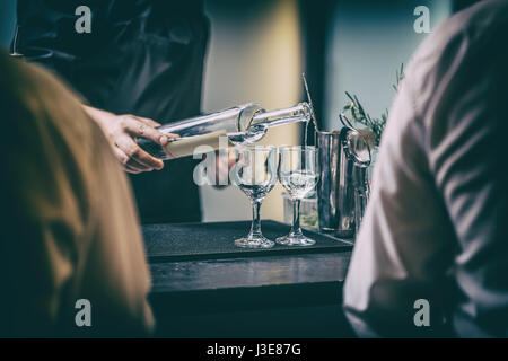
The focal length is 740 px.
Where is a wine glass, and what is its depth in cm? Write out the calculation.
Position in the image: (255, 186)
Opposite edges: (254, 247), (255, 146)
Span in pixels = √((255 − 254)² + (247 − 146)²) = 101 px
Actual span ≈ 15.0 cm
Distance from the camera = focal length × actual span / span in pixels = 740 × 15.0 / 101 = 109.9 cm
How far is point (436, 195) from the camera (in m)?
0.805
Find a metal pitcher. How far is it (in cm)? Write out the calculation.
Position in the image: (343, 179)
Opposite edges: (339, 236), (347, 126)
Span in pixels = √((347 − 339)² + (236 − 126)²) = 110 px
Actual span ≈ 17.7 cm
Distance from the camera = focal length × actual span / span in pixels = 740 × 17.7 / 110 = 119.1 cm
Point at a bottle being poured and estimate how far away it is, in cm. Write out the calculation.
Position in the image: (224, 129)
Opposite edges: (142, 147), (309, 108)
Span in pixels = √((309 − 142)² + (147 − 108)²) = 171 px
Actual span ≈ 26.4 cm
Distance from the camera = focal length × actual span / span in pixels = 740 × 26.4 / 171 = 114.2 cm
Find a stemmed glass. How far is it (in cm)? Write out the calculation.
Position in the image: (297, 186)
Opposite edges: (296, 245), (298, 146)
Span in pixels = √((298 − 296)² + (245 − 146)²) = 99 px
Actual span ≈ 14.8 cm
Distance from the camera = focal length × actual span / span in pixels = 740 × 14.8 / 99 = 110.6 cm
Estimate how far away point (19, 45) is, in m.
1.560
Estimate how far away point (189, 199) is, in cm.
172.8
